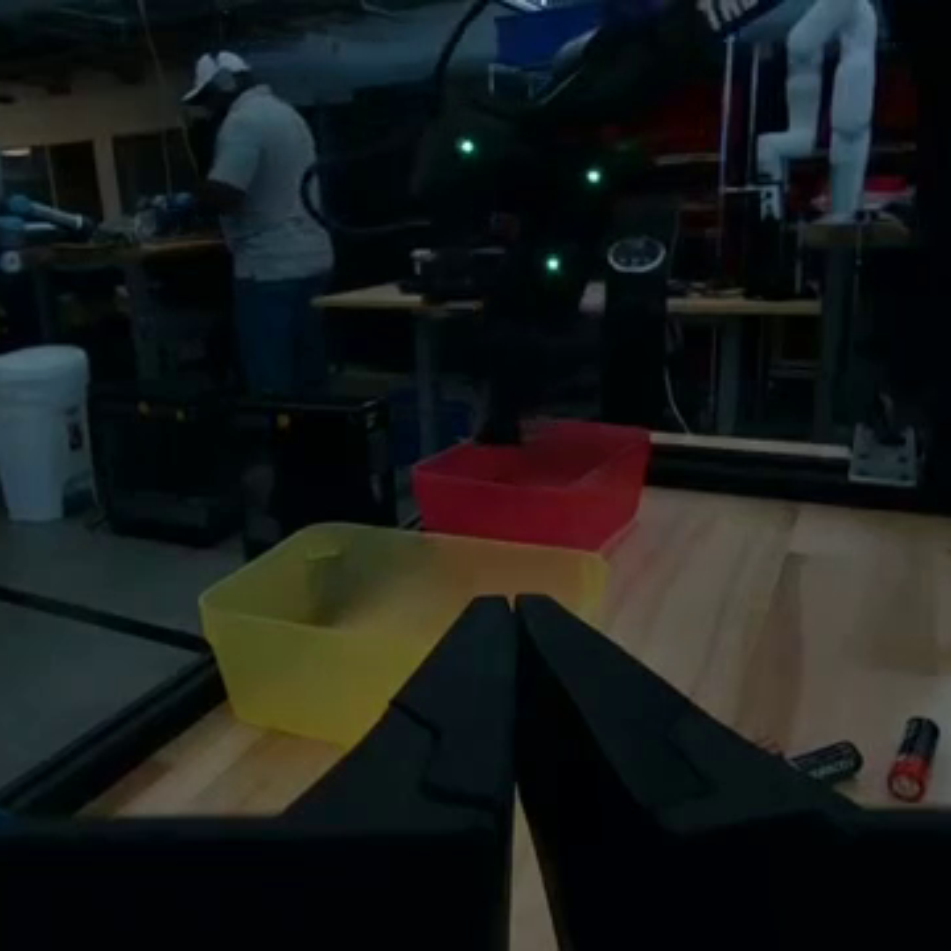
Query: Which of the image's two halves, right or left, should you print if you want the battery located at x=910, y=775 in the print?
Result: right
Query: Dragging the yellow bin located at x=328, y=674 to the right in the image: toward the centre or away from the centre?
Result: toward the centre
